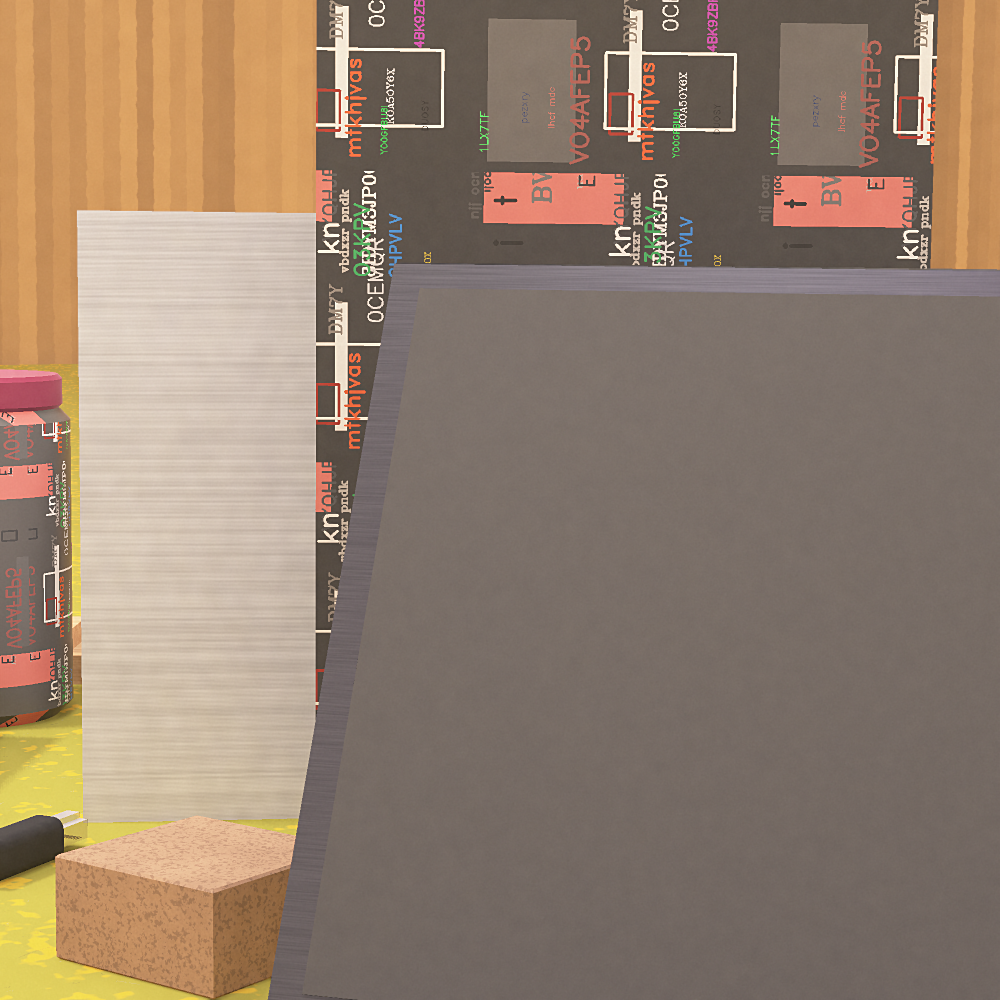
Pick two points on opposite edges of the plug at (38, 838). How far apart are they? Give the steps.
Physical size: about 1.6 cm
Edge pixels: (30, 817), (47, 861)
Size in the image = sqrt((47 - 30)^2 + (861 - 817)^2) = 47 px
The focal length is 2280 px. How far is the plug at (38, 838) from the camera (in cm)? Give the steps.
Distance = focal length * physical size / size in the image = 2280 * 1.6 / 47 = 77.6 cm
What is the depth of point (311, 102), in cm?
428.5
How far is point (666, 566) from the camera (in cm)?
59.6
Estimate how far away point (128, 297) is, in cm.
80.6
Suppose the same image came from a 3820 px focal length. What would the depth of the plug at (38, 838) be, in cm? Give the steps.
Distance = focal length * physical size / size in the image = 3820 * 1.6 / 47 = 130.0 cm
